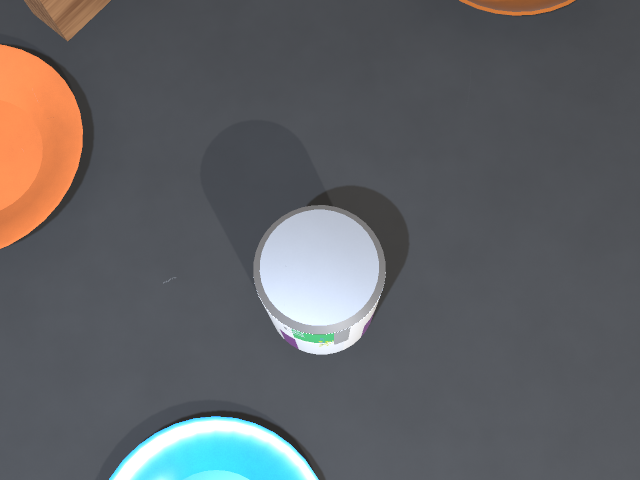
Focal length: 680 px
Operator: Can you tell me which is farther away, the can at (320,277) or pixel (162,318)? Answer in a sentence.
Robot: It's pixel (162,318).
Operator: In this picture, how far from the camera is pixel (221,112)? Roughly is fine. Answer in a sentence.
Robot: I'd estimate 523 mm.
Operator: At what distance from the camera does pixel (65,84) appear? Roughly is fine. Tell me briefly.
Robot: About 506 mm.
